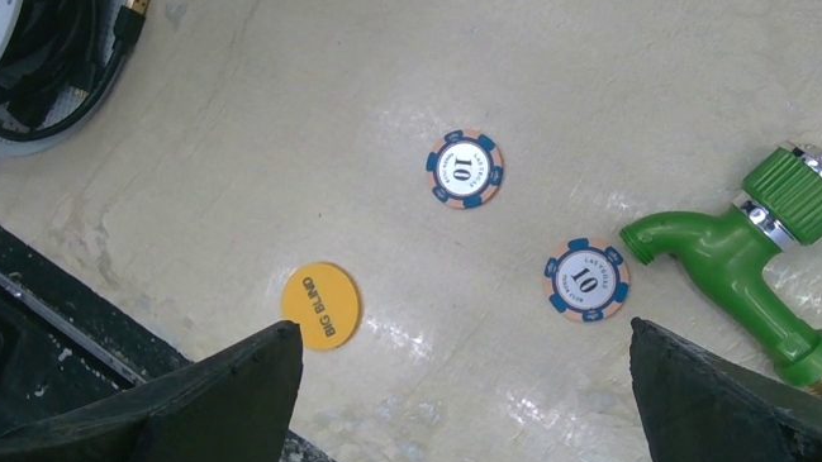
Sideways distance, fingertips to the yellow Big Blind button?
3.1 in left.
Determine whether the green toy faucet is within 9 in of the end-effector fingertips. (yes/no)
Yes.
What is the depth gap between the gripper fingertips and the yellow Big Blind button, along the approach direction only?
Roughly 4.0 in.
